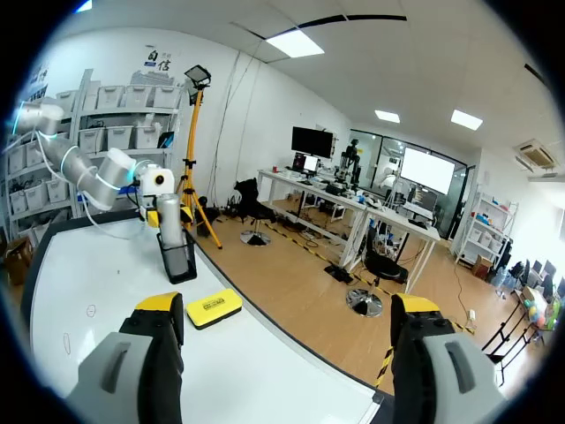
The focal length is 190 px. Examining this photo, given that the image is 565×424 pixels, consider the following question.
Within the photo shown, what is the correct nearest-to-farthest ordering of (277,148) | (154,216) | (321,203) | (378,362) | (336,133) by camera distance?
(154,216), (378,362), (277,148), (321,203), (336,133)

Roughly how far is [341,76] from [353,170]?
1987 millimetres

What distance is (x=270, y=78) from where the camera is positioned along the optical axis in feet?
8.552

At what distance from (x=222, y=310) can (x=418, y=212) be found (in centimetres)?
193.4

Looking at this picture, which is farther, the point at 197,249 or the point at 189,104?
the point at 189,104

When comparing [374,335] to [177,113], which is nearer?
[374,335]

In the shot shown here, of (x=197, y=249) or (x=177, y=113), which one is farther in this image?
(x=177, y=113)

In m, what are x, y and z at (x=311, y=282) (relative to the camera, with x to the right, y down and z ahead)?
(0.229, 0.631, 1.696)

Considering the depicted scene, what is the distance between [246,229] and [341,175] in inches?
73.19

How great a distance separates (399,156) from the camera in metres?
4.645

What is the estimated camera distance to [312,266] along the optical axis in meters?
1.950

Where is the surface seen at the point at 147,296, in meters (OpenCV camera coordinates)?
(-0.295, 0.170, 0.285)

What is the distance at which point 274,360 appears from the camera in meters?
0.241

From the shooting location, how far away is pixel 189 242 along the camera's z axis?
38.1cm

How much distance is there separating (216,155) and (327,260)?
6.867 ft

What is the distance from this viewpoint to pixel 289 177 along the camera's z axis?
2290 millimetres

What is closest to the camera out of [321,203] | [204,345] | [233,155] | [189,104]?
[204,345]

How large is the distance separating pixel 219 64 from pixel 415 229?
314.4 cm

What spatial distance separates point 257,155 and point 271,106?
953 mm

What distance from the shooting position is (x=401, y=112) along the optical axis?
3146 mm

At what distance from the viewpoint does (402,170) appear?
1.743 m

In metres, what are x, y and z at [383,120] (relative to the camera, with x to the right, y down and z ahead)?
(2.657, -2.638, 4.147)

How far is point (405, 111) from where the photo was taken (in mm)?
2991
